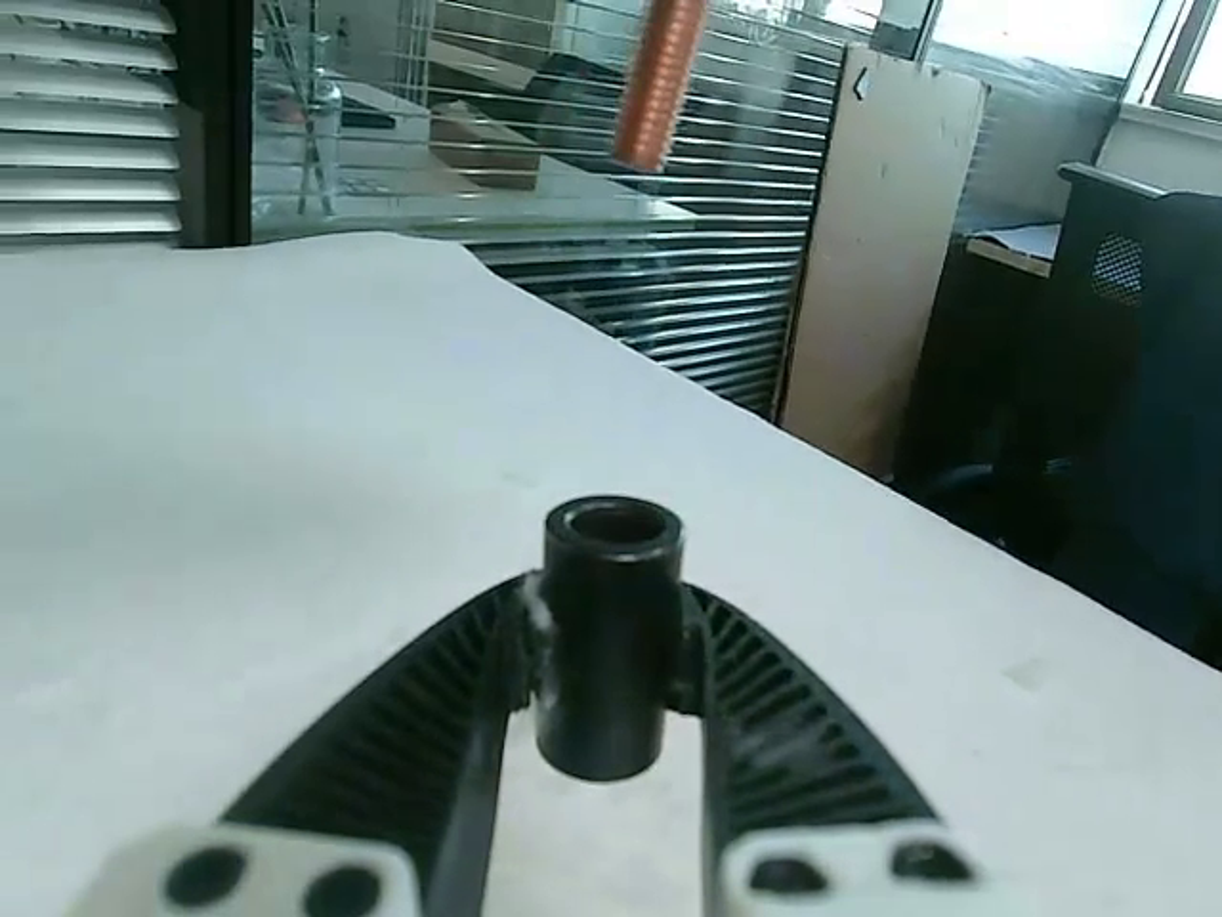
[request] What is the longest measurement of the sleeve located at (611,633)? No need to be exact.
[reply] 4 centimeters
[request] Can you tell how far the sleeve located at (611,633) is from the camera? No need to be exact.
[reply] 11 centimeters
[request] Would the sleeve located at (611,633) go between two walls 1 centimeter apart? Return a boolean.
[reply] False
